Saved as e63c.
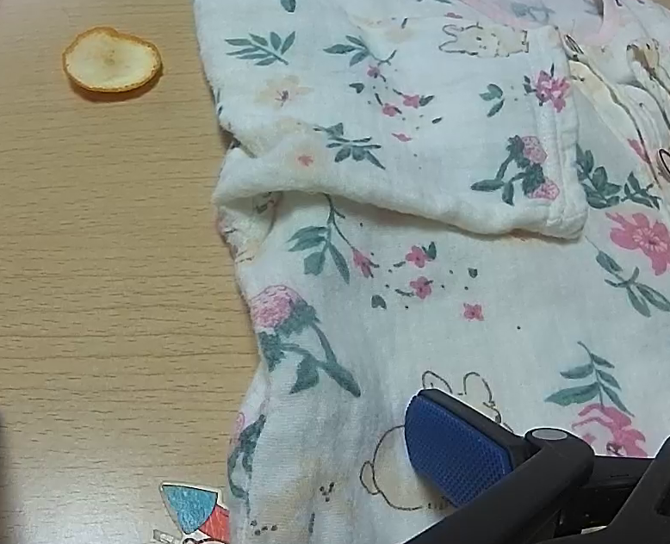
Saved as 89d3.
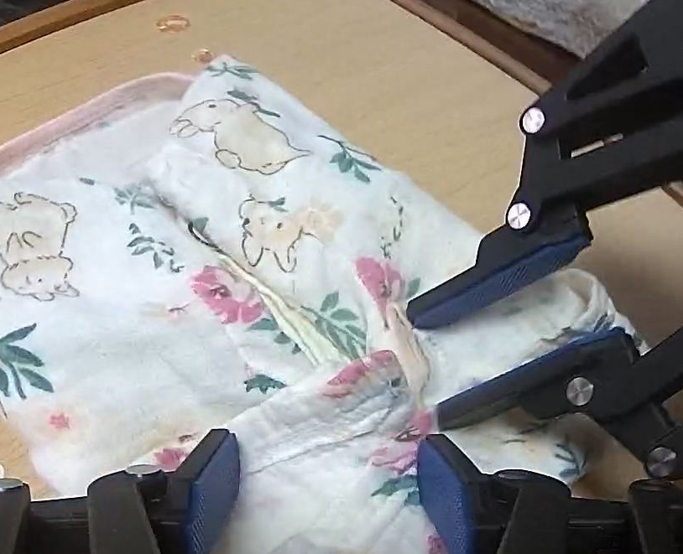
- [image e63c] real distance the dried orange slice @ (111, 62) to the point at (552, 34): 173 millimeters.
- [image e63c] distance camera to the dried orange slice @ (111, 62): 220 millimeters.
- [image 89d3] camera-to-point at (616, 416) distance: 141 millimeters.
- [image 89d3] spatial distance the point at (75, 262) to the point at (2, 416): 53 millimeters.
